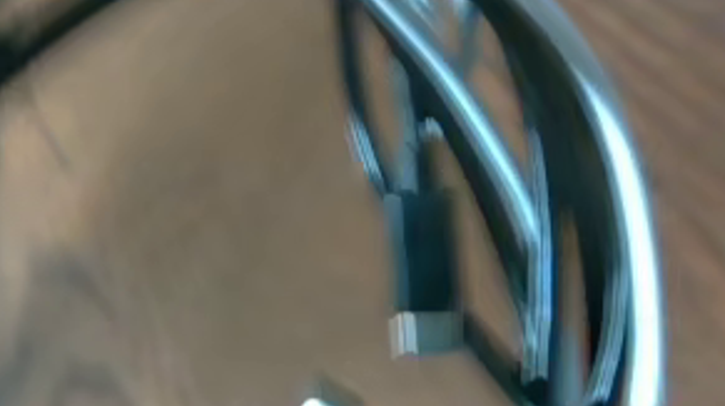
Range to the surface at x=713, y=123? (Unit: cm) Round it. 29
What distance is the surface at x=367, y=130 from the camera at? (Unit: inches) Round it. 15
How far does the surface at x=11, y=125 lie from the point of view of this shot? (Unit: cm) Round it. 57
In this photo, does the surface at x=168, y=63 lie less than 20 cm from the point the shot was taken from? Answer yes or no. No.
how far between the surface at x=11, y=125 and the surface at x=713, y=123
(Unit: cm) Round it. 47
